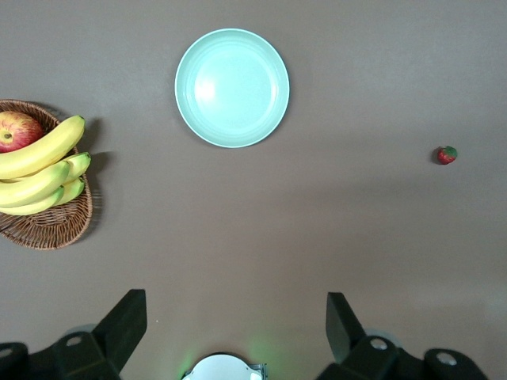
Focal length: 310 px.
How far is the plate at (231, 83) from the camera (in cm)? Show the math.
Physical size ≈ 19.9 cm
Edge pixels: (232, 28), (232, 147)
Apparent size = 147 - 28 = 119 px
Depth = focal length * physical size / apparent size = 310 * 19.9 / 119 = 51.8 cm
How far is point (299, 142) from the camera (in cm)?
58.6
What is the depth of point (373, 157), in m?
0.600
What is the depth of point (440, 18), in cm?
54.0
